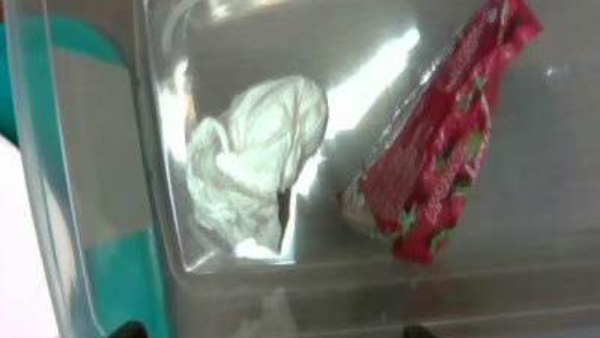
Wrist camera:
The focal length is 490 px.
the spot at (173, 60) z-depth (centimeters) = 26.3
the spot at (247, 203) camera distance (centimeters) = 22.0
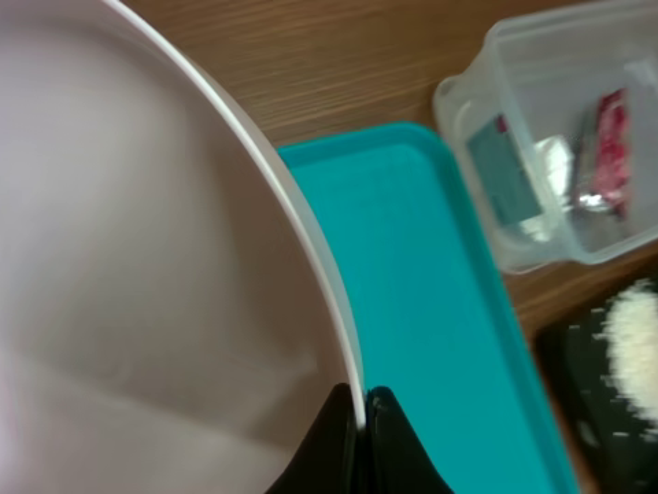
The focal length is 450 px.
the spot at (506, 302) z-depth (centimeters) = 36.6
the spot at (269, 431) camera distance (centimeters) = 12.4
